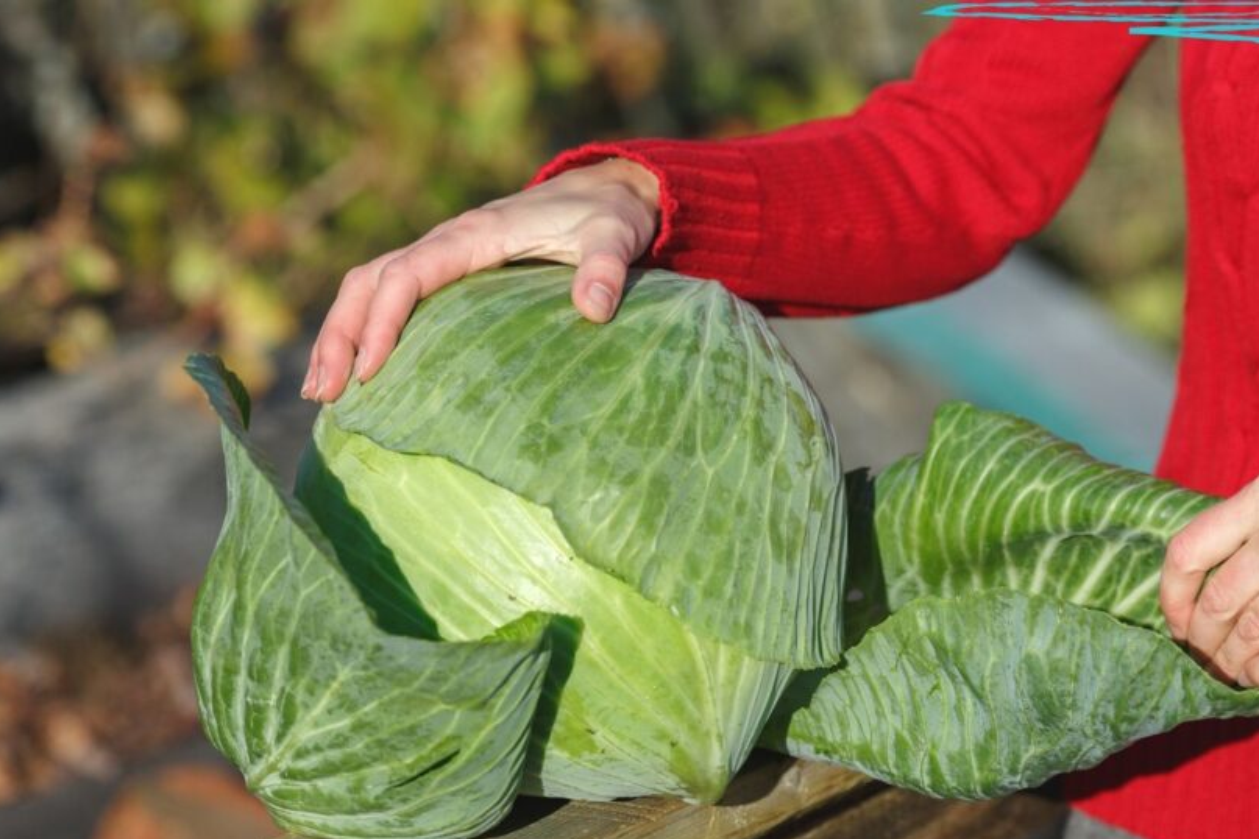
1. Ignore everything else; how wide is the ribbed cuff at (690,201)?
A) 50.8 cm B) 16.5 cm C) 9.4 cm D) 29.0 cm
C
